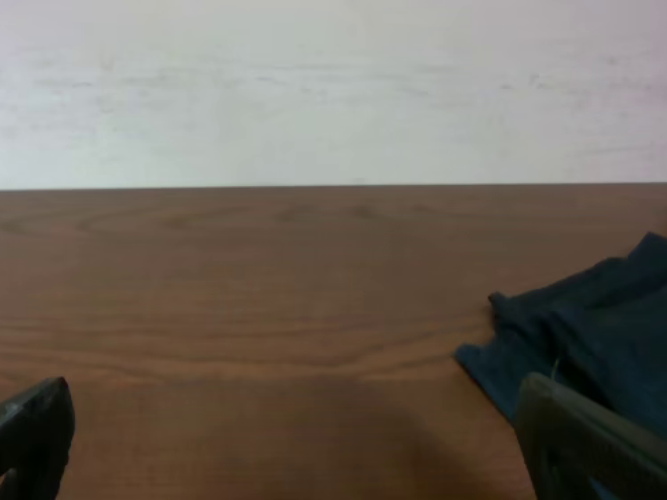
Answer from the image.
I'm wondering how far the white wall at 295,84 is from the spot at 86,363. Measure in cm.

Best guess: 39.1 centimeters.

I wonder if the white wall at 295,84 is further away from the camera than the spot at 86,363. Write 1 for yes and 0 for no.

1

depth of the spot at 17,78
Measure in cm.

Somewhere near 51.0 centimeters.

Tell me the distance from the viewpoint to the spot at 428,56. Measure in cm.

Close to 54.7 centimeters.

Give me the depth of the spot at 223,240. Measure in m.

Maybe 0.486 meters.

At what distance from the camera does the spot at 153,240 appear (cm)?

Approximately 48.0 centimeters.

